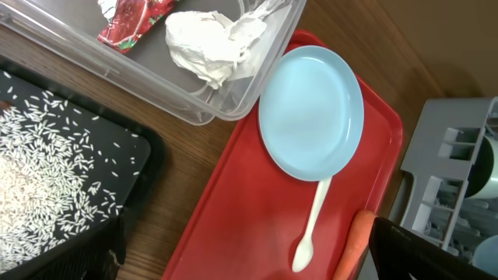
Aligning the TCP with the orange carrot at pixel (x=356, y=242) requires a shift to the right.
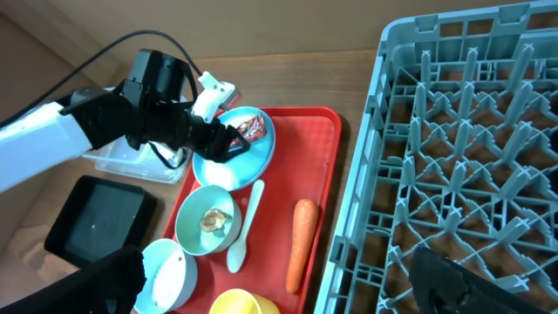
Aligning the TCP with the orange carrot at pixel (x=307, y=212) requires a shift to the right.
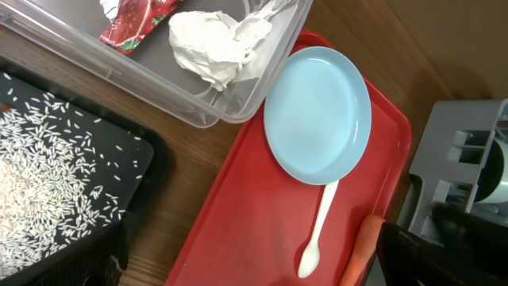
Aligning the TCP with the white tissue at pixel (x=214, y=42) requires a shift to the left.
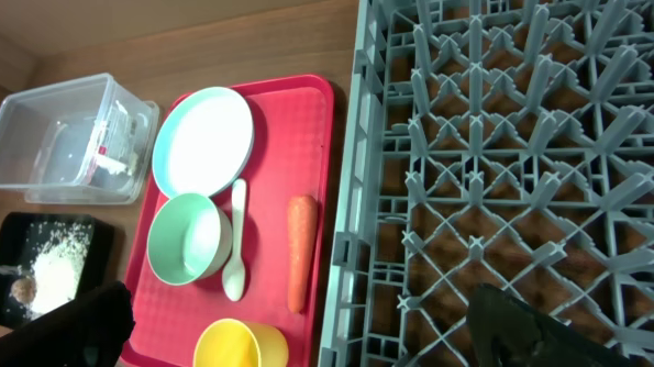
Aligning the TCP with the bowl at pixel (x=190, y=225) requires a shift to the left.
